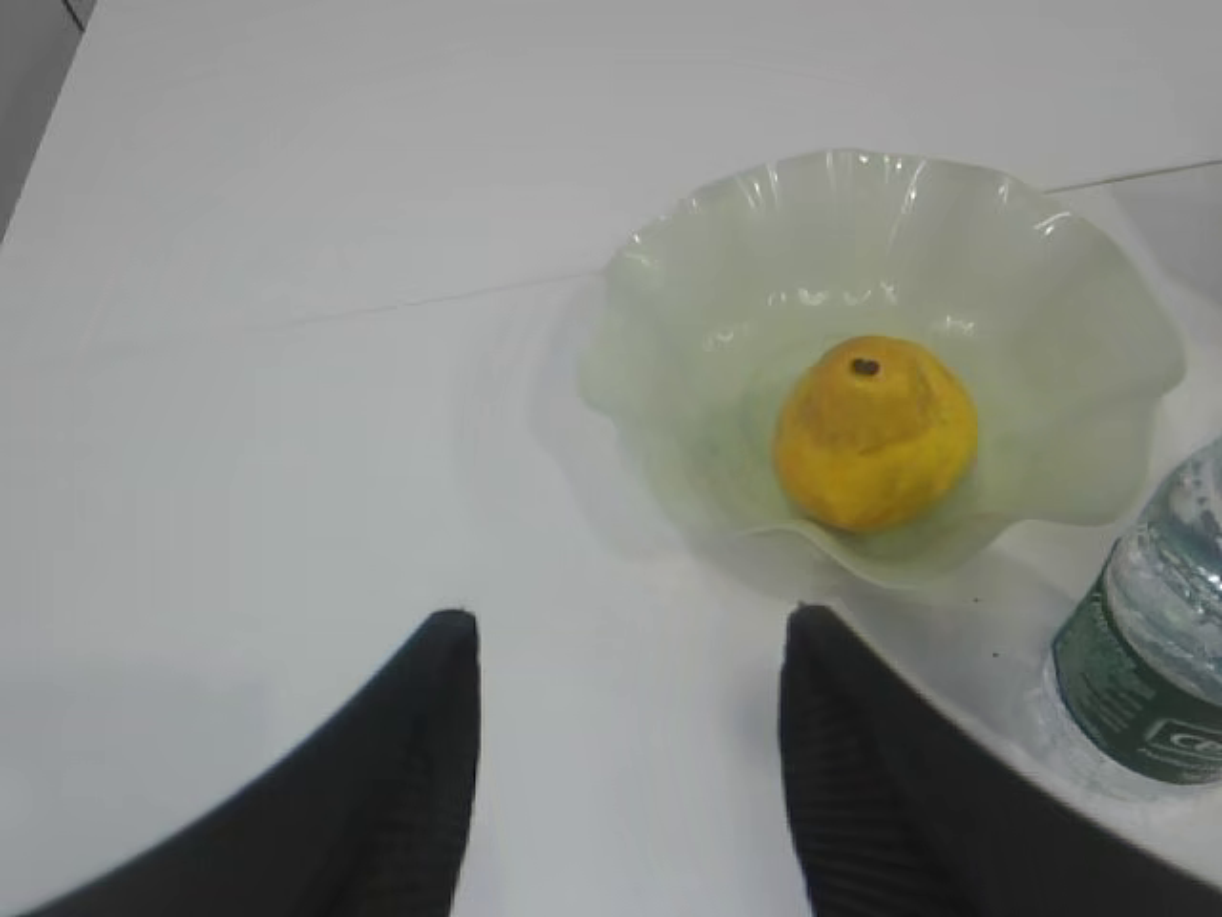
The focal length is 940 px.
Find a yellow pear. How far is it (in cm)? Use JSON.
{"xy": [875, 428], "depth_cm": 31.6}
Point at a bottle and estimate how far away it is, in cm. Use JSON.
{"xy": [1135, 660], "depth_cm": 24.7}
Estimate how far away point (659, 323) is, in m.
0.405
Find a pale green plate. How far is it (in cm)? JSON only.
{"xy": [795, 256], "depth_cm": 43.1}
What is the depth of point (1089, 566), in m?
0.350
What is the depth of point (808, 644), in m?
0.105
